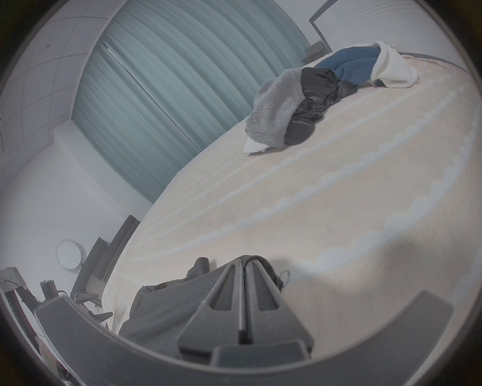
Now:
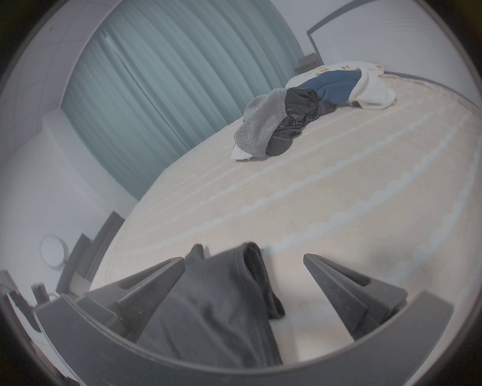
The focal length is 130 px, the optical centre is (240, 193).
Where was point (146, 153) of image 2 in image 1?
[159, 156]
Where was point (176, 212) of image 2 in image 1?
[184, 216]
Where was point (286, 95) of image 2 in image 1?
[301, 75]
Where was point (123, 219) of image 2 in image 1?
[138, 223]
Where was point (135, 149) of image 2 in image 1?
[149, 153]
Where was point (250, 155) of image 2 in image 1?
[265, 146]
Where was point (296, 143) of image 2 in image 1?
[320, 128]
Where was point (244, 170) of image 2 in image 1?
[259, 164]
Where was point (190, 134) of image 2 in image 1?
[201, 135]
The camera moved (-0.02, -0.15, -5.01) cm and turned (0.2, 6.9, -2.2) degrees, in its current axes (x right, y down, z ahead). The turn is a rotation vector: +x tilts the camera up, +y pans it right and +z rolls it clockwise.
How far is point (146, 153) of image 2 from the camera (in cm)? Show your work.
Match in image 1: (159, 156)
Lens distortion: too large to triangulate
Estimated depth ≈ 153.4 cm
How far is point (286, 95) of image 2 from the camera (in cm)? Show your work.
Match in image 1: (301, 75)
Lens distortion: too large to triangulate
Estimated depth ≈ 27.2 cm
